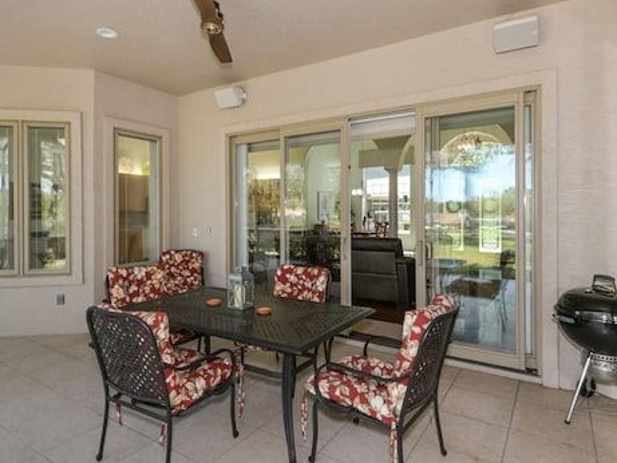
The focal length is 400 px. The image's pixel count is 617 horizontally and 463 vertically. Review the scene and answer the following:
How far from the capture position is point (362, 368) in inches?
90.3

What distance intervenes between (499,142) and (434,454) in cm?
252

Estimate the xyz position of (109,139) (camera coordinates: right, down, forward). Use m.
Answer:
(-2.37, -1.09, 4.64)

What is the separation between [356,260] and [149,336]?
3999 mm

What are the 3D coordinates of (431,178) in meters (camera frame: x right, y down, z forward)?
(1.14, -0.49, 3.71)

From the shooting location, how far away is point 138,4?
3078 mm

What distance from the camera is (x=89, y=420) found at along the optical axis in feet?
8.39

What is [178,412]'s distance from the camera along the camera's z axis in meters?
1.98

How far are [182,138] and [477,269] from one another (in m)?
4.07

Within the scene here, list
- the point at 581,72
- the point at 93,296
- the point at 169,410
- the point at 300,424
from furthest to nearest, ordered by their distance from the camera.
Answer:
the point at 93,296 → the point at 581,72 → the point at 300,424 → the point at 169,410

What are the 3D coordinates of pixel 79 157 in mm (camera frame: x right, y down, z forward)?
(-2622, -849, 4466)

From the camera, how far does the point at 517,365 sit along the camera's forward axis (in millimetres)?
3309

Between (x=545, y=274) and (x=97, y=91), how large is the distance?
16.1 feet

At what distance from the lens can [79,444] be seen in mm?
2287

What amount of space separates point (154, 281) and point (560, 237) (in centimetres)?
327

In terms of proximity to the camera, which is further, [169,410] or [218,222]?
[218,222]

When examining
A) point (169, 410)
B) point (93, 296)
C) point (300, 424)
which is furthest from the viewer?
point (93, 296)

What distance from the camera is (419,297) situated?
3.74 metres

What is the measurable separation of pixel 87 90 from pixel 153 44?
1.23 meters

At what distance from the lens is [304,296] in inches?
126

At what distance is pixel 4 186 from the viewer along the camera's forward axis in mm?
4437

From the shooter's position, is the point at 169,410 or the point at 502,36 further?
the point at 502,36

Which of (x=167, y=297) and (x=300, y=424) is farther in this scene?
(x=167, y=297)
